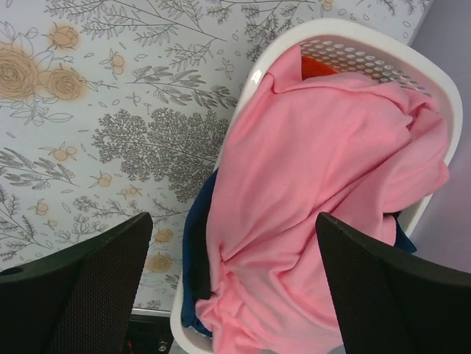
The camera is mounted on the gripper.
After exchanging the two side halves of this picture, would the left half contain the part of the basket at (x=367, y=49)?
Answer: Yes.
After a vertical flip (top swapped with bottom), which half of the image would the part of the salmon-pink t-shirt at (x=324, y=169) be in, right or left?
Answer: Right.
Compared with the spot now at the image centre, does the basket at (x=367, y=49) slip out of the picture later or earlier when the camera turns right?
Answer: Later.
